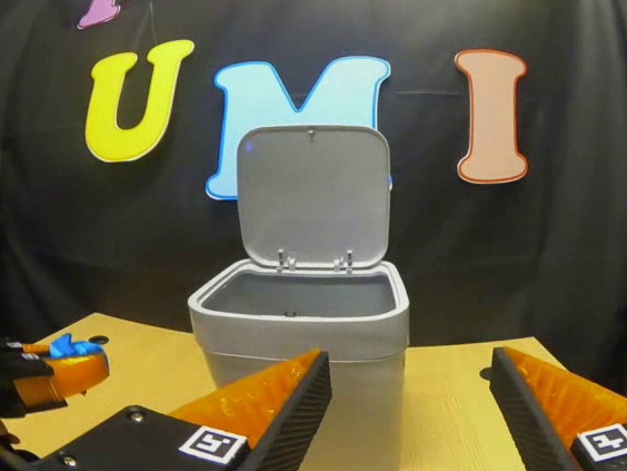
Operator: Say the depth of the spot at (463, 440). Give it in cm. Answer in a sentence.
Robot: The camera is separated from the spot at (463, 440) by 37.6 centimeters.
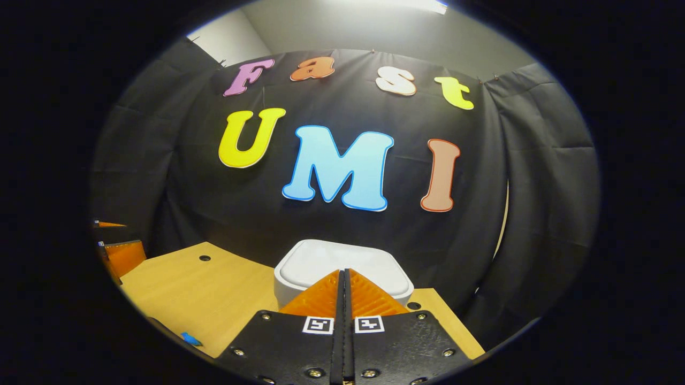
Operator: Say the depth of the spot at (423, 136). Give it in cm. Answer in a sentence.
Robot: The camera is separated from the spot at (423, 136) by 55.0 centimeters.
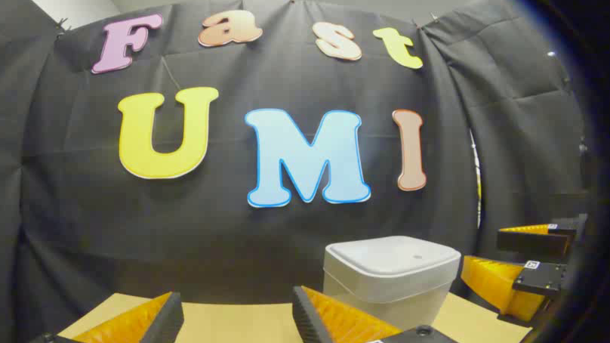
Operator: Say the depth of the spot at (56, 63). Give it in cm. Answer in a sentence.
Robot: The camera is separated from the spot at (56, 63) by 54.2 centimeters.
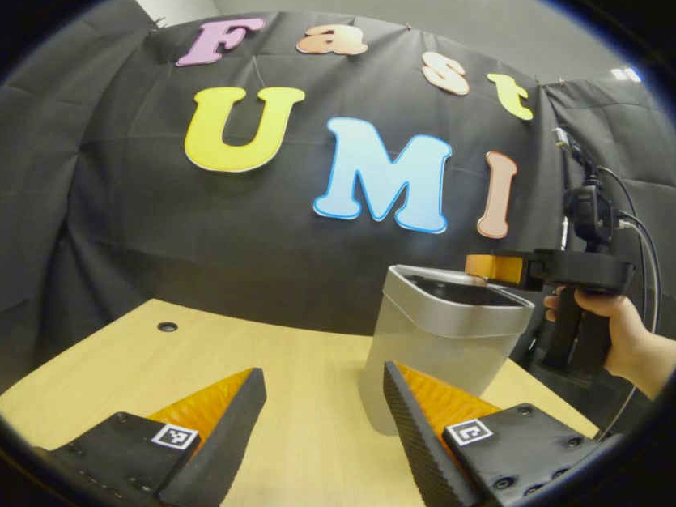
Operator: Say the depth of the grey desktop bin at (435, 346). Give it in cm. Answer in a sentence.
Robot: The camera is separated from the grey desktop bin at (435, 346) by 30.3 centimeters.
